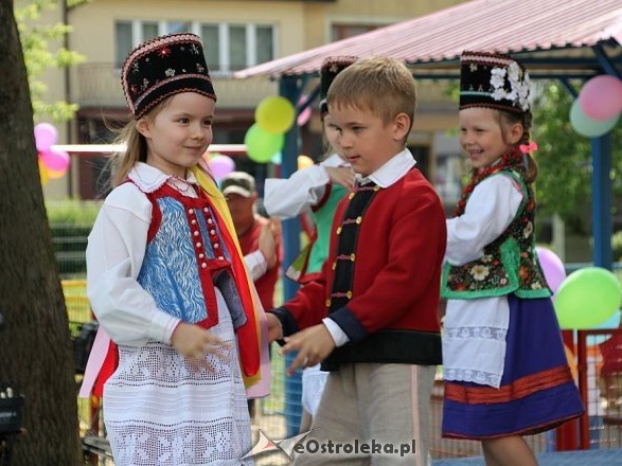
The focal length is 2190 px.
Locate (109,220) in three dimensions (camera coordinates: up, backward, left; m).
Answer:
(0.03, -5.92, 0.54)

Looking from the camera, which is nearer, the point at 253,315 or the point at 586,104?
the point at 253,315

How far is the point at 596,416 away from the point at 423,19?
8464 mm

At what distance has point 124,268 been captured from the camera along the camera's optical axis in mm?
5849

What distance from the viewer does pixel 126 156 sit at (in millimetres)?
6289

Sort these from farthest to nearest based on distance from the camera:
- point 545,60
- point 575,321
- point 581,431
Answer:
point 545,60 → point 575,321 → point 581,431

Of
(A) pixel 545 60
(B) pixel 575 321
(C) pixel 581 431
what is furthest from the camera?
(A) pixel 545 60

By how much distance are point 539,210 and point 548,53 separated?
52.8 ft

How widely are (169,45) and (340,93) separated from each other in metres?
0.57

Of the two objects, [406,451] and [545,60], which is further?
[545,60]

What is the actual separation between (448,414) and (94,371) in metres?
2.24

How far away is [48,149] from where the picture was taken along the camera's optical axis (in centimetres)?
2197

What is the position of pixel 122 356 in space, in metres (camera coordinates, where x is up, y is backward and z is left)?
(-0.34, -6.01, 0.52)

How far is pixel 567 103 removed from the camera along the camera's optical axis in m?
28.8

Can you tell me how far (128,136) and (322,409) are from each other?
1.04m

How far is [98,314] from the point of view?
585 cm

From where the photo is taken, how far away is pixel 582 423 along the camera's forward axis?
10.8 metres

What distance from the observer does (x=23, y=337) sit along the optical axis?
8029mm

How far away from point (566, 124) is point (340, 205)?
2325 centimetres

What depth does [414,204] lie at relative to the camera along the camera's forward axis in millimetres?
6330

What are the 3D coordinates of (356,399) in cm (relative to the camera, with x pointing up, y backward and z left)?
(-50, -655, -14)

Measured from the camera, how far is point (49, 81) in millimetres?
52662

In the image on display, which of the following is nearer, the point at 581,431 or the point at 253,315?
the point at 253,315
